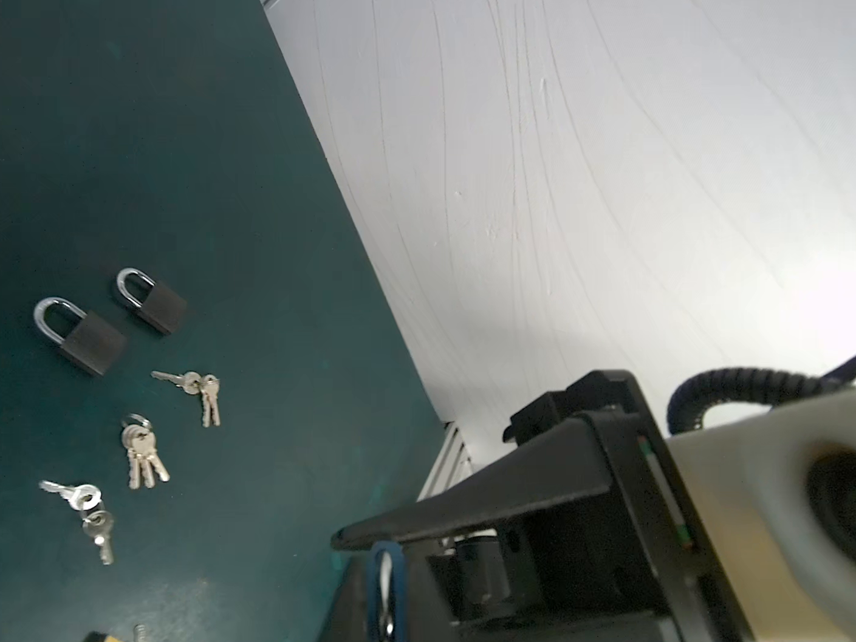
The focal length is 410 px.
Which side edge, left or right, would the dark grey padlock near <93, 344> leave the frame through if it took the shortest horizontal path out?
left
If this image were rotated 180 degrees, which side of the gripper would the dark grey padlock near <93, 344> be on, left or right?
right
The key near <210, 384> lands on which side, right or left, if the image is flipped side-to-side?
right
